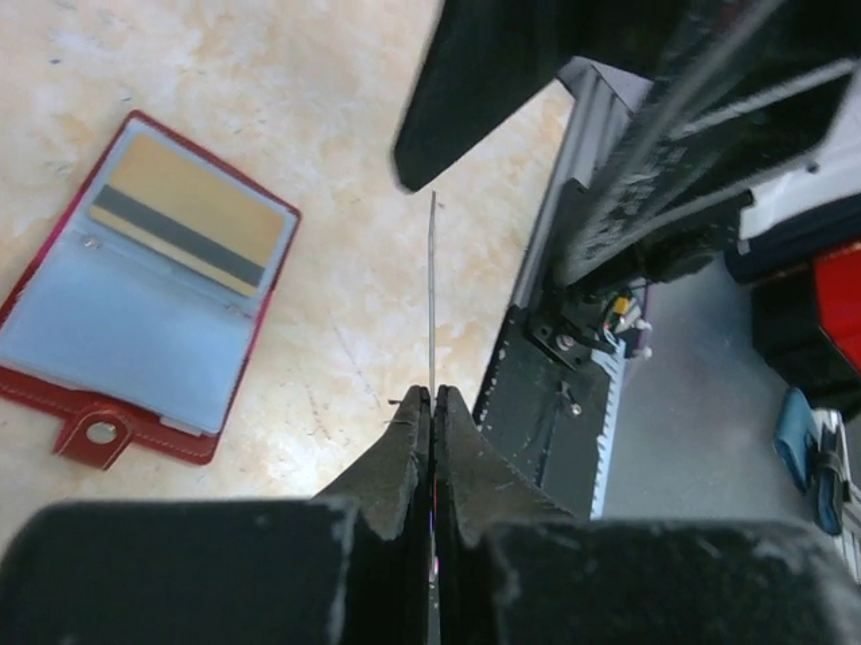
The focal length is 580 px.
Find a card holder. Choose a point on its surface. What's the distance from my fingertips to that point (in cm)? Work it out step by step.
Where the fingertips would meet: pixel (433, 398), depth ≈ 14.9 cm
Card holder: pixel (116, 343), depth ≈ 25.4 cm
Forward = object depth - fingertip depth = 25.4 - 14.9 = 10.5 cm
Right of the fingertips ≈ -14.0 cm
Down from the fingertips ≈ -1.0 cm
Distance = √(forward² + right² + down²) = √(10.5² + (-14.0)² + (-1.0)²) = 17.5 cm
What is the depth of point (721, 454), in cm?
57.4
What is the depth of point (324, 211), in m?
0.369
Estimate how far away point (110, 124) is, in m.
0.298
